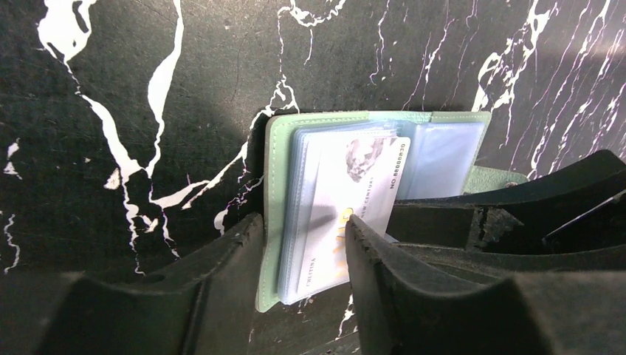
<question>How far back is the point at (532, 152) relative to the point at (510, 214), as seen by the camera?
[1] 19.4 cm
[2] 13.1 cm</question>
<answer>[2] 13.1 cm</answer>
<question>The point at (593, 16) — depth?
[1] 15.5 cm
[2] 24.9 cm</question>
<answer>[2] 24.9 cm</answer>
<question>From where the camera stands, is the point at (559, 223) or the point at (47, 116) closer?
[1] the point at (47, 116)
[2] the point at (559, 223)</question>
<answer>[1] the point at (47, 116)</answer>
